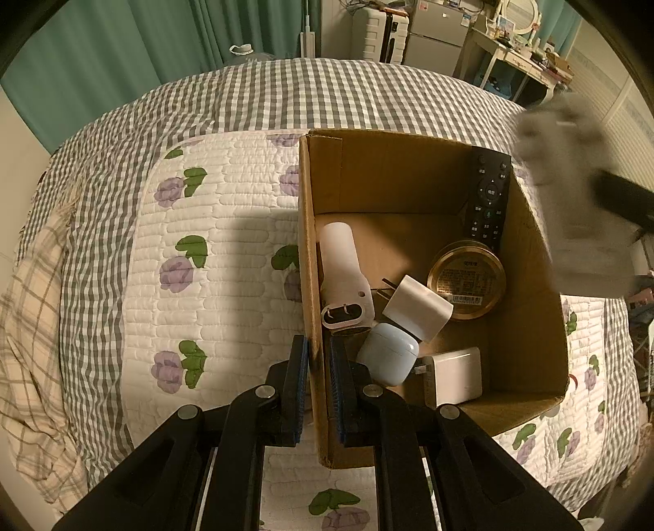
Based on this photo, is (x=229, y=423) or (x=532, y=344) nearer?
(x=229, y=423)

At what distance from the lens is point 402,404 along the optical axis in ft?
0.23

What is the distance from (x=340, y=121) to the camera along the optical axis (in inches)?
11.71

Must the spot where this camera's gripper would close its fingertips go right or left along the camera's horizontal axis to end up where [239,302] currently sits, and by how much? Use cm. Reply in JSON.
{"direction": "left", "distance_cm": 7.8}

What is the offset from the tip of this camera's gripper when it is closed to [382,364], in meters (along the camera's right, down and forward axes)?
(0.041, 0.029, 0.037)

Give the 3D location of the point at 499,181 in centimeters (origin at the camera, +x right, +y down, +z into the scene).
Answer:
(14.6, -7.9, 16.3)

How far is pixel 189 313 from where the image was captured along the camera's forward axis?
215 mm

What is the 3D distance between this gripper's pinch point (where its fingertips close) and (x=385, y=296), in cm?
9.0

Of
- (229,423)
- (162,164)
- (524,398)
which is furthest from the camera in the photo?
(162,164)

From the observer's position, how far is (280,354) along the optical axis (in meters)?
0.20

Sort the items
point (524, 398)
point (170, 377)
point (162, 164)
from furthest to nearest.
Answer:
point (162, 164) > point (170, 377) > point (524, 398)

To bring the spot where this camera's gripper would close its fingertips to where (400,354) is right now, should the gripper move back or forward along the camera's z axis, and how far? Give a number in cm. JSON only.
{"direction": "forward", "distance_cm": 3.6}

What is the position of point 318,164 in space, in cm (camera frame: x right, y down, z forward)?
(-0.6, -8.8, 18.5)

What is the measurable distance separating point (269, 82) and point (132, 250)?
34.5 centimetres

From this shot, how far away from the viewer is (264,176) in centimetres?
25.8

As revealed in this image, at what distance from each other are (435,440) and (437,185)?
206mm

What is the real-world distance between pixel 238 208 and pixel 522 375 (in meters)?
0.31

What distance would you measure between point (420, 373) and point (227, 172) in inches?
11.36

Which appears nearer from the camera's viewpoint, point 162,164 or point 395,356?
point 395,356

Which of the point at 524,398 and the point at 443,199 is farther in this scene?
the point at 443,199

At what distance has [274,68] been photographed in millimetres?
343

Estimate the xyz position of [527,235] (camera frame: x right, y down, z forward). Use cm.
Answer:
(16.0, -3.2, 15.1)

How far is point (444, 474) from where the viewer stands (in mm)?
49

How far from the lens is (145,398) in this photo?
0.19 m

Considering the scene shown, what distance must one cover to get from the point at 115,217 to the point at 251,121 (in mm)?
240

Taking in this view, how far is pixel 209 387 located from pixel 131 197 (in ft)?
0.91

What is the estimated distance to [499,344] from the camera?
0.18 m
